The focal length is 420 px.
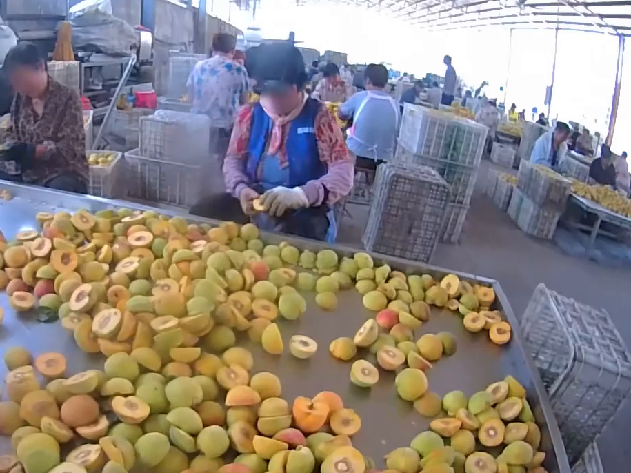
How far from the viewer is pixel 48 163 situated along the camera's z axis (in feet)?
5.05

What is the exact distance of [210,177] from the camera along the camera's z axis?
8.799ft

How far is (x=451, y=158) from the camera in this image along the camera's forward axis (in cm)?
268.7

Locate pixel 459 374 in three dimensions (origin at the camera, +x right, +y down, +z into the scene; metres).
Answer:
(0.358, 0.308, 0.922)

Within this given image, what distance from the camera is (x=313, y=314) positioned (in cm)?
108.0

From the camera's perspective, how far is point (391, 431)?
2.423ft

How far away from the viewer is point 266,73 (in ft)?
4.47

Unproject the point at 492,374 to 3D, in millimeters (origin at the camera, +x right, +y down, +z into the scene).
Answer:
(446, 312, 915)

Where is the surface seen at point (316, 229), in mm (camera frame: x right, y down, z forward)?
(3, -26, 1487)

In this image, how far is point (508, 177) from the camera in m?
4.23

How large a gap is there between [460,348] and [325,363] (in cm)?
38.6

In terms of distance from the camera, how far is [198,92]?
119.24 inches

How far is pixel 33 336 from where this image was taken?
28.22 inches
